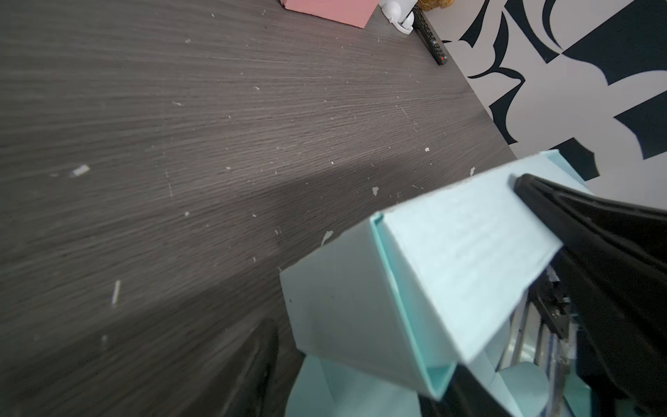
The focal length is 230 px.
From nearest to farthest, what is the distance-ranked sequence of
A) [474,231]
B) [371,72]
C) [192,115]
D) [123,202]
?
[474,231] → [123,202] → [192,115] → [371,72]

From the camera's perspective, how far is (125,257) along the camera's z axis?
106 millimetres

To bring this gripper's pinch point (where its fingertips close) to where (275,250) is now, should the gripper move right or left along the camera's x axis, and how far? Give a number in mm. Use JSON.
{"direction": "left", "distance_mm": 40}

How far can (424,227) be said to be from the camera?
73 mm

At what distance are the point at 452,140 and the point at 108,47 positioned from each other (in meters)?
0.41

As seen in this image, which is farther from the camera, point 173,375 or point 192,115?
point 192,115

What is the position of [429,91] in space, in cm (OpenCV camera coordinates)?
(16.0, -18.1, 41.5)

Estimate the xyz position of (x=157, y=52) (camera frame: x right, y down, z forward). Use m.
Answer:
(-0.120, -0.091, 0.153)

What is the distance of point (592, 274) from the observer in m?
0.09

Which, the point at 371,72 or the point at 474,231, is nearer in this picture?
the point at 474,231

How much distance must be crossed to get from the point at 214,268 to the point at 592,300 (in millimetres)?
167

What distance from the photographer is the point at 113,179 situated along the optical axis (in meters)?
0.11

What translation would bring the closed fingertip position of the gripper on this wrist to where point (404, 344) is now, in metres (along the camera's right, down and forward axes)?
(0.017, -0.015, -0.033)

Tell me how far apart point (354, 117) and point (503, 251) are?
20.3cm

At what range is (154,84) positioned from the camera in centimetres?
14.4

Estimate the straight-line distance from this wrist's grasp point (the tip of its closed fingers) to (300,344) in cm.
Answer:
4.4

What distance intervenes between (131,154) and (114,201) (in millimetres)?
26

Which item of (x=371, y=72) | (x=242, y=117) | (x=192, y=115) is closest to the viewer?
(x=192, y=115)

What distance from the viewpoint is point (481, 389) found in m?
0.06

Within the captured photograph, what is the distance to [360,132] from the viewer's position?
0.809ft

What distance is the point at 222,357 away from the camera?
0.11m

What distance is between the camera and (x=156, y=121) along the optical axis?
0.14 m

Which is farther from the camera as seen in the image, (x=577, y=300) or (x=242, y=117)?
(x=242, y=117)

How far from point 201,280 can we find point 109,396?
47 mm

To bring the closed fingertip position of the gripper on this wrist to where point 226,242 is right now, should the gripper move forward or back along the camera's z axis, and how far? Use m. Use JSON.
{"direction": "forward", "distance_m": 0.037}

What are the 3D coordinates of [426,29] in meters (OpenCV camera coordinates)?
(0.187, -0.348, 0.506)

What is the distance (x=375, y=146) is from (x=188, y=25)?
18.5 centimetres
